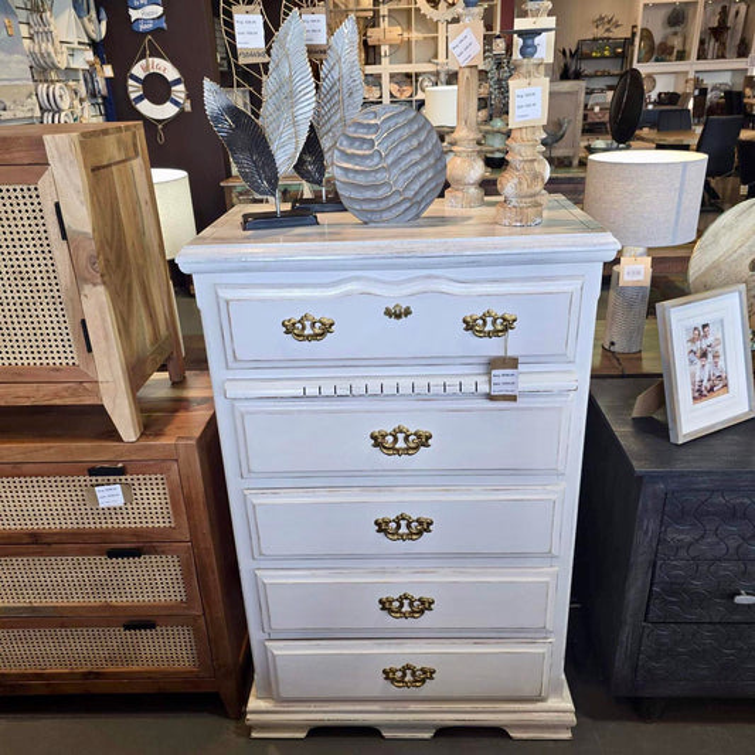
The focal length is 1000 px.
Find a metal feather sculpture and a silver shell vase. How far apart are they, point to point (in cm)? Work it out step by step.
Metal feather sculpture: at (275, 115), depth ≈ 224.9 cm
Silver shell vase: at (388, 165), depth ≈ 213.9 cm
Difference across the image ≈ 28.8 cm
Depth difference = 224.9 − 213.9 = 11.0 cm
Straight-line distance = √(difference across the image² + depth difference²) = √(28.8² + 11.0²) = 30.8 cm
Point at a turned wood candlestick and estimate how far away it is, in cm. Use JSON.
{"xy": [524, 165], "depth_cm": 220.8}
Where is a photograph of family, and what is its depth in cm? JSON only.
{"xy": [707, 360], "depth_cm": 241.8}
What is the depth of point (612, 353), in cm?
284.4
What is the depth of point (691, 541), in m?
2.371
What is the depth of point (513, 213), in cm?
221.2
